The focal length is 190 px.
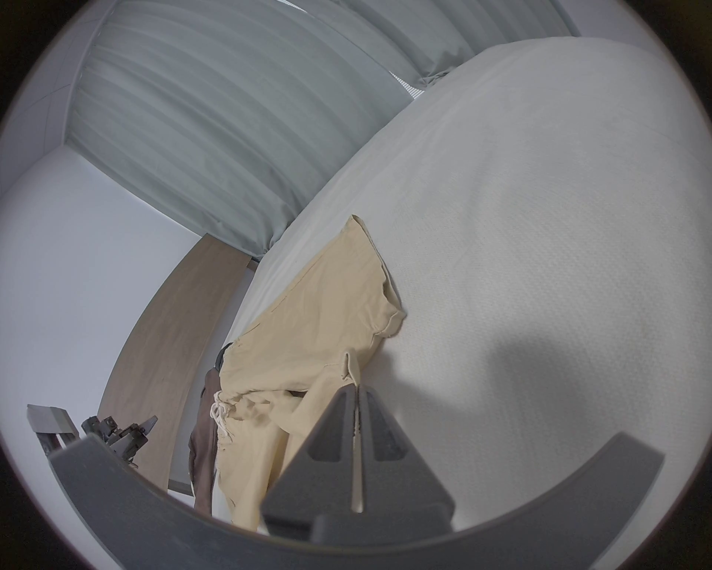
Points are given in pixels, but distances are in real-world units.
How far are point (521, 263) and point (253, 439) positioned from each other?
1.011ft

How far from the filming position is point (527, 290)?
0.081 m

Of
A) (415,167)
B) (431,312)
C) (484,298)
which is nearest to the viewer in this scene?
(484,298)

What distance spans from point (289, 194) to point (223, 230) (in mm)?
573

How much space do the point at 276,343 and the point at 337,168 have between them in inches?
40.10

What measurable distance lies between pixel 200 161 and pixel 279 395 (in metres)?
1.368

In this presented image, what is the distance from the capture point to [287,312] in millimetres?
306

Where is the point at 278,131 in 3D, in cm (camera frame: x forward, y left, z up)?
(79.2, 39.8, 79.7)

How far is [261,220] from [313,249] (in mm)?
957

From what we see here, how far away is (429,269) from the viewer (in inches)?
5.65

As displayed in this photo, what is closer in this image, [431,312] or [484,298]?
[484,298]

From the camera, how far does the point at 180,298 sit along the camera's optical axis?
850 mm

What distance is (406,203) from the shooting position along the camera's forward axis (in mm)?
223

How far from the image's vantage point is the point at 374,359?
141mm

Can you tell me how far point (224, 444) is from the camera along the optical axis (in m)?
0.265

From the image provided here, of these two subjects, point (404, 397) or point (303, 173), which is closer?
point (404, 397)

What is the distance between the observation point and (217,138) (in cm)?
75.5

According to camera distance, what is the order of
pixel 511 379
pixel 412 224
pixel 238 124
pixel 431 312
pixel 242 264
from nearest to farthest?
pixel 511 379
pixel 431 312
pixel 412 224
pixel 238 124
pixel 242 264

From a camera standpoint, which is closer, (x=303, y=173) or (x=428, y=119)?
(x=428, y=119)

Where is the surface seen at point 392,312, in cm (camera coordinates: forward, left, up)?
(13.1, -2.6, -1.8)

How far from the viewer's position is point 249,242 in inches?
50.10

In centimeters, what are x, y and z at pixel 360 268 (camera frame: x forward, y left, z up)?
(20.9, -0.6, 1.8)

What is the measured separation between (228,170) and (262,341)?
3.673ft
